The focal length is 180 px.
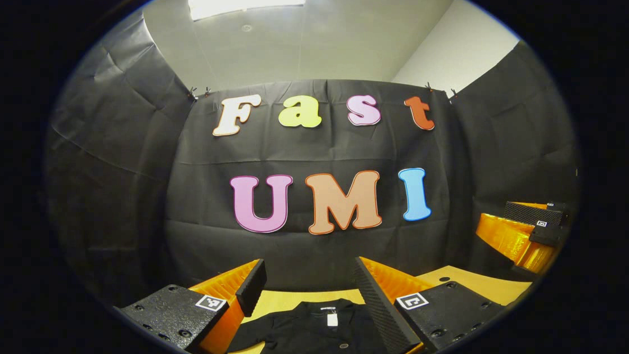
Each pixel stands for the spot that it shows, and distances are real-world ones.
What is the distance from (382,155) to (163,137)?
1151 millimetres

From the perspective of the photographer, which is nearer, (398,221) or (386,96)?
(398,221)

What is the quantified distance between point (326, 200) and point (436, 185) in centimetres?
56.6

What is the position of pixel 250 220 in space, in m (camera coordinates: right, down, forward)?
(-0.280, 0.219, 0.722)

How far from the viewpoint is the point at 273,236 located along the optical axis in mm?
703

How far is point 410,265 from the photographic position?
654mm

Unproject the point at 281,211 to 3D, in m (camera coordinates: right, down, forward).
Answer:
(-0.140, 0.167, 0.727)

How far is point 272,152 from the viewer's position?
818mm

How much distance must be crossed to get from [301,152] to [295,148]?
1.53 inches

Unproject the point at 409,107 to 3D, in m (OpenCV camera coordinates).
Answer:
(0.562, -0.458, 0.869)

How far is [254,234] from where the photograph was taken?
0.70 metres

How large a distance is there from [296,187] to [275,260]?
375 mm

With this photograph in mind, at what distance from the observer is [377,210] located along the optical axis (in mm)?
715

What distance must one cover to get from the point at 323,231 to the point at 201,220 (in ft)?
1.92

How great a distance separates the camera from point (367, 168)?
0.76m

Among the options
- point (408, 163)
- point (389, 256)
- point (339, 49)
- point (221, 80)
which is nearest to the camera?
point (389, 256)

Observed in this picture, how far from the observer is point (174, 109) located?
29.68 inches

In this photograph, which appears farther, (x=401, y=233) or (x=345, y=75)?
(x=345, y=75)

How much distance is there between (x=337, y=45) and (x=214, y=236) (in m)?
2.41

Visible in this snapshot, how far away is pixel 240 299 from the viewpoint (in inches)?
3.06

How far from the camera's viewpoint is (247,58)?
5.628 feet

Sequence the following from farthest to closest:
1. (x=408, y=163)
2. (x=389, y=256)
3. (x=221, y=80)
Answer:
(x=221, y=80)
(x=408, y=163)
(x=389, y=256)
